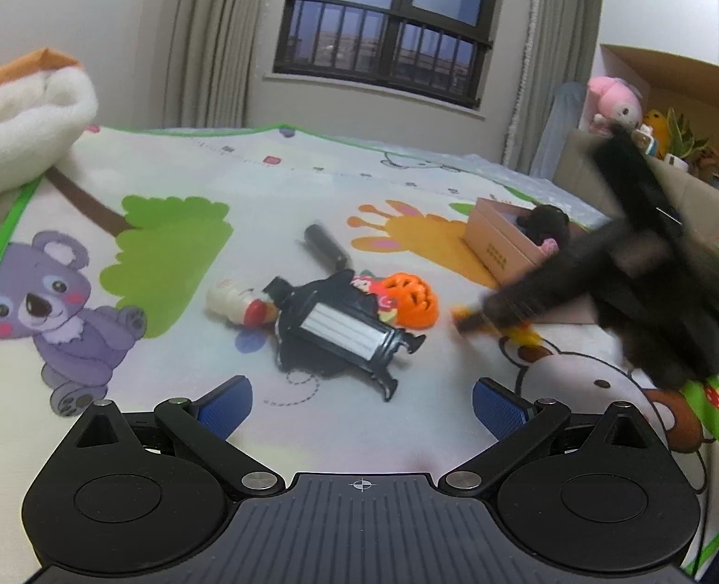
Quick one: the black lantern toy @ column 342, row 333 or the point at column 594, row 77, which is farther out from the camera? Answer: The point at column 594, row 77
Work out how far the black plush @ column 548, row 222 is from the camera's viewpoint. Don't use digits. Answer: Forty-two centimetres
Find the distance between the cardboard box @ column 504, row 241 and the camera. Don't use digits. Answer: Thirty-eight centimetres
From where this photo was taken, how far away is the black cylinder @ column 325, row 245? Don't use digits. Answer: Thirty-five centimetres
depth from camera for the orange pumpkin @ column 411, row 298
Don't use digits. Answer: Twenty-eight centimetres
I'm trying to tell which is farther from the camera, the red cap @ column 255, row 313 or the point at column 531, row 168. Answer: The point at column 531, row 168
